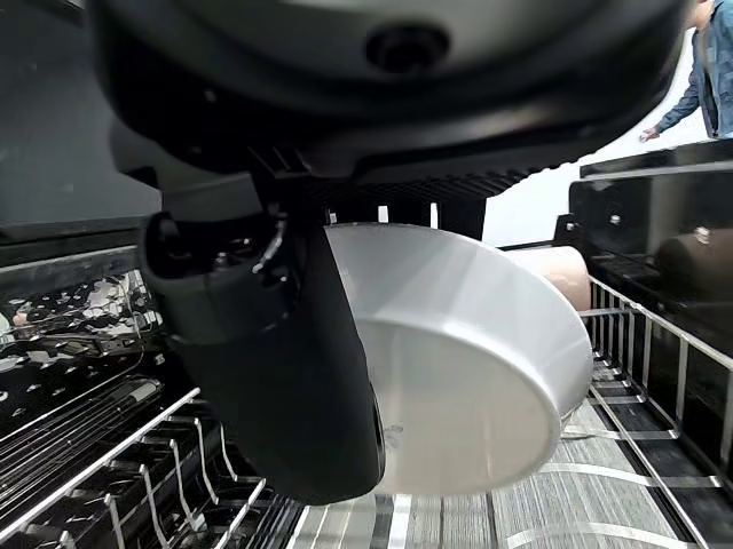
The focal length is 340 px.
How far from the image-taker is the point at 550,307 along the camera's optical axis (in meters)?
0.123

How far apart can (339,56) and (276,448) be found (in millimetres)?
75

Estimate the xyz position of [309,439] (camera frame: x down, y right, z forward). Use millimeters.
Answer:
(34, -12, 77)

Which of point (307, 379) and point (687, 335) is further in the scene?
point (687, 335)

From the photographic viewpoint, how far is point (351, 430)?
0.263 ft

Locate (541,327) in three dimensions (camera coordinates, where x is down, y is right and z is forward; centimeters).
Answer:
(1.5, 6.1, 12.1)

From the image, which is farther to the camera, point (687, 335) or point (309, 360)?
point (687, 335)

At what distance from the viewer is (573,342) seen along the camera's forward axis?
5.13 inches

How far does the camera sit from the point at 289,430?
0.074m

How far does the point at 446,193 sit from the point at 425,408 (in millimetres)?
81

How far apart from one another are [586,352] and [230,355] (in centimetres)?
13.5

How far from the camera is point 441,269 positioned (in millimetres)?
114

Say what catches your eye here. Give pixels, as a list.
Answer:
- white bowl [458, 366]

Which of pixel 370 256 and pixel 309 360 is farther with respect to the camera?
pixel 370 256

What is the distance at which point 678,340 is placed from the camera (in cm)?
25.0

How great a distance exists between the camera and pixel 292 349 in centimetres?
6.3

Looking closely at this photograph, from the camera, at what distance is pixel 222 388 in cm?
6.6

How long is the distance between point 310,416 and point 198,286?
0.118 feet
